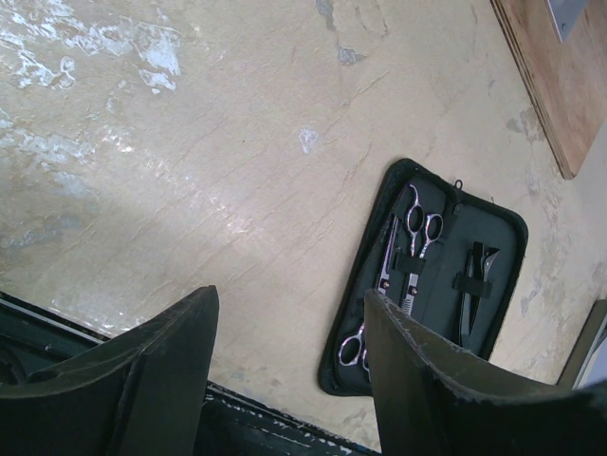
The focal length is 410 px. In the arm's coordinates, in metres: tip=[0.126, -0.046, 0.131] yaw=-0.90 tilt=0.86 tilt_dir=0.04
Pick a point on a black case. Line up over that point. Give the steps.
Black case: pixel (479, 220)
Spot straight below the gripper: (177, 239)
Offset right in the picture ≈ 0.298 m
Offset up in the picture ≈ -0.009 m (as if seen from straight overhead; perspective puts the point's pixel above the landing spot)
Picture right, in the arm's axes = (cos(yaw), sin(yaw)) = (cos(-0.90), sin(-0.90)) = (0.622, -0.783)
Picture up, in the arm's axes = (-sin(yaw), cos(yaw)) = (0.783, 0.622)
Move = offset right × picture right + offset up × picture up = 0.298 × (0.622, -0.783) + (-0.009) × (0.783, 0.622) = (0.178, -0.239) m
New position = tip + move = (0.126, -0.046) + (0.178, -0.239) = (0.304, -0.285) m
Length of the move = √(0.178² + (-0.239)²) = 0.298 m
Lined up before the move (within 0.02 m)? 0.298 ≥ 0.02, so no
